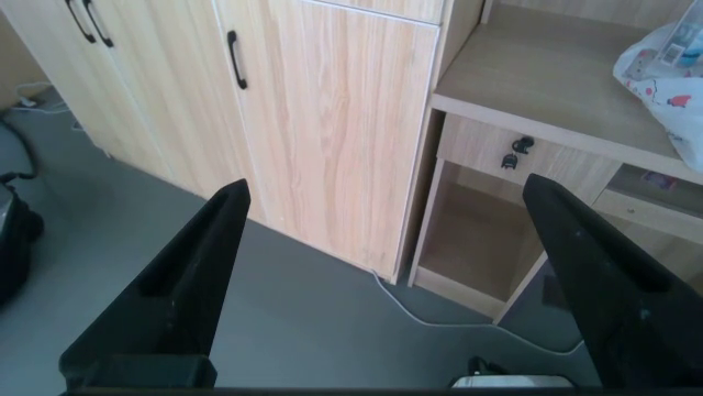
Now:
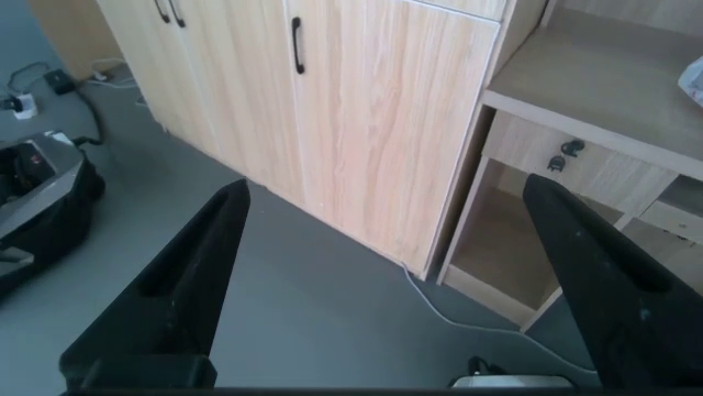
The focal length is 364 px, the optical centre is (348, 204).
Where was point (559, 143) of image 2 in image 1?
[510, 141]
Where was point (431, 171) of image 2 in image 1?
[388, 177]
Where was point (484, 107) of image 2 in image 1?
[434, 111]
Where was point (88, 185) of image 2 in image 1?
[22, 223]
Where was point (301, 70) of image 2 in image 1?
[244, 85]
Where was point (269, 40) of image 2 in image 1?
[206, 55]
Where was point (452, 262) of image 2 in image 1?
[420, 264]
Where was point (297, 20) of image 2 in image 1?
[232, 34]
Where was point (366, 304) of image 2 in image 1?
[339, 316]
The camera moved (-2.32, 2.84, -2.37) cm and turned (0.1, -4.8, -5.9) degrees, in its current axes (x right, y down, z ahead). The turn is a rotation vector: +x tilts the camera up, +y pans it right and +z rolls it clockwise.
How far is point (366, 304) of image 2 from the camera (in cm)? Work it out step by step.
Same point in image 1: (339, 316)
Lens distortion: small
Corrected for the turn = (339, 316) rotated by (-0.1, 4.8, 5.9) degrees = (358, 317)
Disparity in y = 317 − 304 = 13 px
Pixels from centre = 317 − 204 = 113 px
Depth = (focal length × move down − pixels from centre × move ahead) ÷ disparity = (364 × 2.84 − 113 × (-2.37)) ÷ 13 = (1033.76 − (-267.81)) ÷ 13 = 1301.57 ÷ 13 = 100.1 cm
